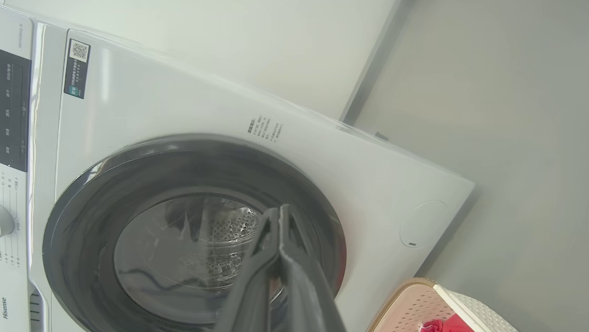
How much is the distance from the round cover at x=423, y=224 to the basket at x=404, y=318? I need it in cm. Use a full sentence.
distance from the round cover at x=423, y=224 to the basket at x=404, y=318 is roughly 18.6 centimeters

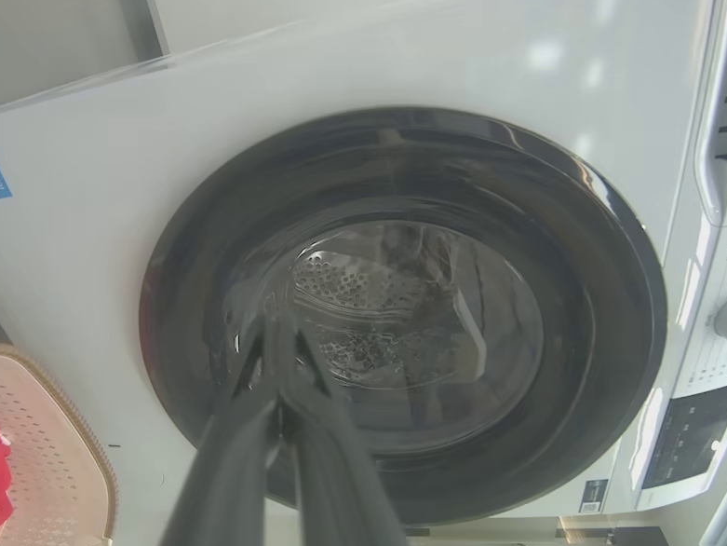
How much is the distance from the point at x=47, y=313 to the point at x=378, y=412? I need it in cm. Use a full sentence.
distance from the point at x=47, y=313 to the point at x=378, y=412 is roughly 40.8 centimeters

